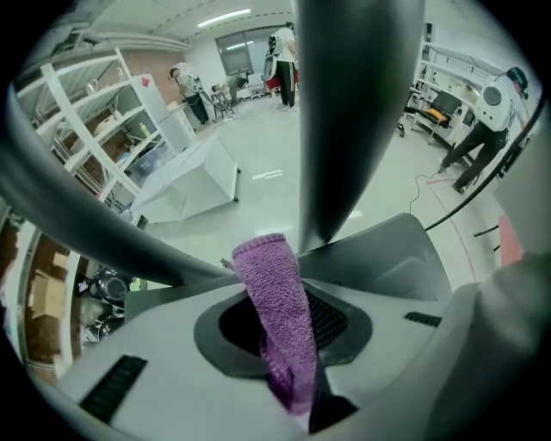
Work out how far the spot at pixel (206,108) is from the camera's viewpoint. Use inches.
around 99.3 inches

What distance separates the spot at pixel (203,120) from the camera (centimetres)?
around 249.6 centimetres

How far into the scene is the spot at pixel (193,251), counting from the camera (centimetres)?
around 86.8 centimetres

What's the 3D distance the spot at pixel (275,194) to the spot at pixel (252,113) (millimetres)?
around 2867 millimetres

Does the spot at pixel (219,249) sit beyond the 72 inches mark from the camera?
no

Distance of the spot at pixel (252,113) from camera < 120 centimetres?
no

